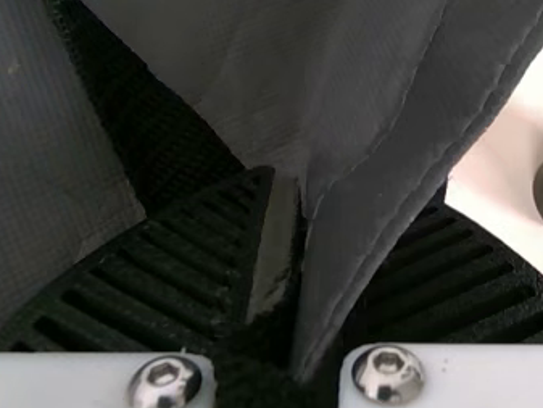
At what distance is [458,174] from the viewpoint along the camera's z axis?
0.395 m

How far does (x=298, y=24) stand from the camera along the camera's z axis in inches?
8.32

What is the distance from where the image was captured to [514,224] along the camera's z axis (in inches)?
16.09

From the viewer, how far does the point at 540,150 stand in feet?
1.403

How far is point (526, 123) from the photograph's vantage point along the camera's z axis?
42.5 cm

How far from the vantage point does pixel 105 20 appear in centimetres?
20.6

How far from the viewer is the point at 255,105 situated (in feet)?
0.691
